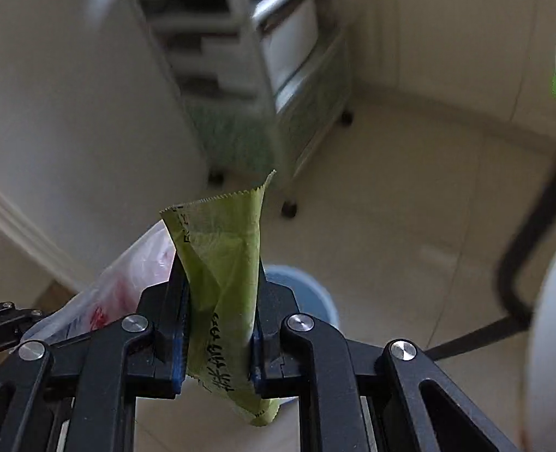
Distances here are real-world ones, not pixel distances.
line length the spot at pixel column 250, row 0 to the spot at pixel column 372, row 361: 601 mm.
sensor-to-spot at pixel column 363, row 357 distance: 81 mm.
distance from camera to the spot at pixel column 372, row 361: 80 mm.
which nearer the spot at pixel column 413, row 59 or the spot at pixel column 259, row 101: The spot at pixel column 259, row 101.
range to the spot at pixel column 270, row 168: 888 mm.
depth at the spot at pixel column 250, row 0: 498 mm.
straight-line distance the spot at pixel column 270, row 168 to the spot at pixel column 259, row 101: 228 mm.
